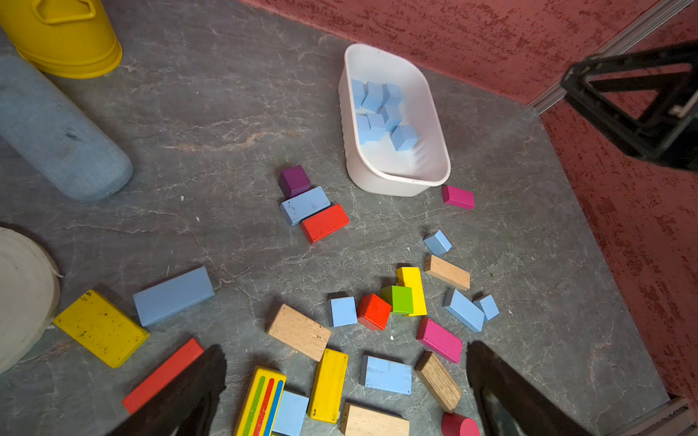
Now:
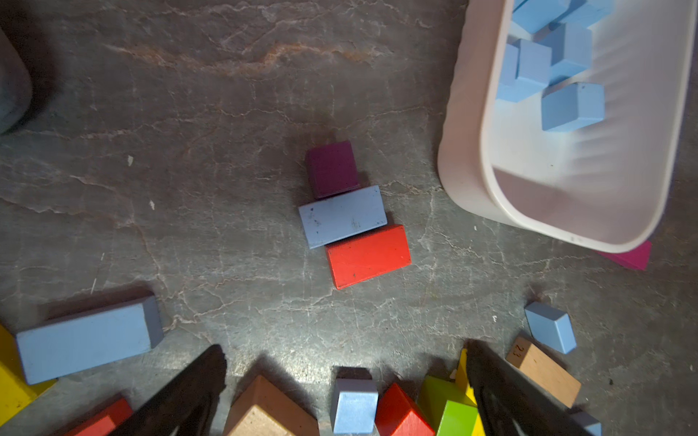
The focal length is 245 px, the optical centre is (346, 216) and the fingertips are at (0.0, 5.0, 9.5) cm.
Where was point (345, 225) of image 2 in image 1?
[309, 207]
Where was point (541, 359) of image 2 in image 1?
[440, 262]
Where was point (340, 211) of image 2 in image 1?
[304, 200]
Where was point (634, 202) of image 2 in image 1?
[441, 165]
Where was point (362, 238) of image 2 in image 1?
[320, 213]
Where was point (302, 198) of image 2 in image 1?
[281, 202]
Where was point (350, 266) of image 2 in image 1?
[317, 227]
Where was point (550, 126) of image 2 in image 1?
[398, 148]
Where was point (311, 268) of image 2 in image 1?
[295, 238]
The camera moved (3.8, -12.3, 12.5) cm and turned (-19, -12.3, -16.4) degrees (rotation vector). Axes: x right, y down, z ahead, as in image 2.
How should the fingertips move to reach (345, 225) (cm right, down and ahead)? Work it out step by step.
Same point in image 1: (309, 207)
Lens distortion: small
Without the rotation = (309, 207) rotated by (19, 12.3, 16.4) degrees = (377, 119)
Disparity in y = 119 − 225 = -106 px
Pixels from centre = 119 − 216 = -97 px
Depth = (focal length × move down − pixels from centre × move ahead) / disparity = (245 × (-12.3) − (-97) × 12.5) / (-106) = (-3013.5 − (-1212.5)) / (-106) = -1801 / (-106) = 17.0 cm
Right of the camera = (x − centre x) × depth / focal length = (345 − 346) × 17.0 / 245 = -0.1 cm
Down from the camera = (y − centre y) × depth / focal length = (225 − 216) × 17.0 / 245 = 0.6 cm
Offset = (right, down, depth) − fingertips = (-0.1, 0.6, 17.0) − (0.0, 5.0, 9.5) = (-0.1, -4.4, 7.5) cm
Between the fingers? no
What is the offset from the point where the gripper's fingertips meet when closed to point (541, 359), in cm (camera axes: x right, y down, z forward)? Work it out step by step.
Same point in image 1: (440, 262)
Lens distortion: small
Without the rotation = (440, 262) rotated by (19, 12.3, 16.4) degrees = (496, 216)
Disparity in y = 216 − 359 = -143 px
Pixels from centre = 216 − 216 = 0 px
Depth = (focal length × move down − pixels from centre × move ahead) / disparity = (245 × (-12.3) − 0 × 12.5) / (-143) = (-3013.5 − 0) / (-143) = -3013.5 / (-143) = 21.1 cm
Right of the camera ≈ 16.9 cm
Down from the camera ≈ 11.7 cm
Offset = (right, down, depth) − fingertips = (16.9, 11.7, 21.1) − (0.0, 5.0, 9.5) = (16.9, 6.7, 11.6) cm
Between the fingers? no
